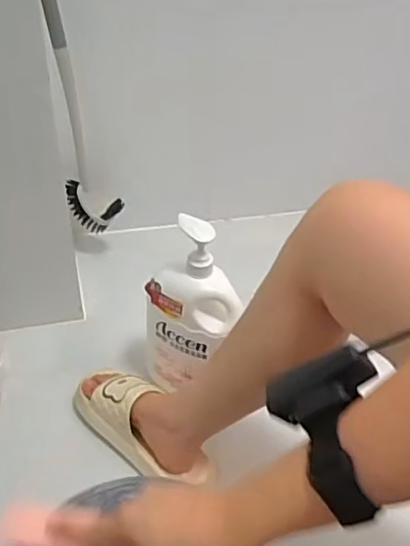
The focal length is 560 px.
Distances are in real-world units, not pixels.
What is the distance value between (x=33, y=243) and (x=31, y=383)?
24.2 centimetres

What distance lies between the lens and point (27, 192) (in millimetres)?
934

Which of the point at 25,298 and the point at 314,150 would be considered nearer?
the point at 25,298

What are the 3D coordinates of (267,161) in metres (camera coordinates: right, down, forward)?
(0.149, -0.264, 1.360)

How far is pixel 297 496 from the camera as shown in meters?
0.33

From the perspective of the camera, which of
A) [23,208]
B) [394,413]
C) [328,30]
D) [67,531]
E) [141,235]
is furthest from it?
[141,235]

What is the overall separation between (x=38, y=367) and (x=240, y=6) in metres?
0.72

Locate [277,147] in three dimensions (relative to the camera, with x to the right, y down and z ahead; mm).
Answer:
(167, -289, 1325)

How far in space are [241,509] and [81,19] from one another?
0.79 m

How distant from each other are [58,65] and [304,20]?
0.45m

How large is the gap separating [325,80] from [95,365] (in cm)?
73.6

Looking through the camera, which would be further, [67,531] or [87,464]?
[87,464]

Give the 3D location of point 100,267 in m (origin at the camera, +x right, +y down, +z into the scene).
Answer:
(-0.217, -0.010, 1.164)

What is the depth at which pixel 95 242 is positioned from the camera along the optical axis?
3.830 feet

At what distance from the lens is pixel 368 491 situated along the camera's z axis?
308mm

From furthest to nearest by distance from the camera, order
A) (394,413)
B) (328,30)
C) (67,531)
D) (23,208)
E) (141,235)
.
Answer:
(141,235)
(328,30)
(23,208)
(67,531)
(394,413)

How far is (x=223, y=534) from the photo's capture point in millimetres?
341

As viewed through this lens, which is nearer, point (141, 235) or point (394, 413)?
point (394, 413)

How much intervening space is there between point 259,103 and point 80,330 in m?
0.63

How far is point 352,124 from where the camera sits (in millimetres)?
1274

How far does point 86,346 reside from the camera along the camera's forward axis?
1.01 meters

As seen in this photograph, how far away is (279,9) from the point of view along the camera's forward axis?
1035 mm

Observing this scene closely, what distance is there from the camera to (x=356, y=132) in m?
1.29
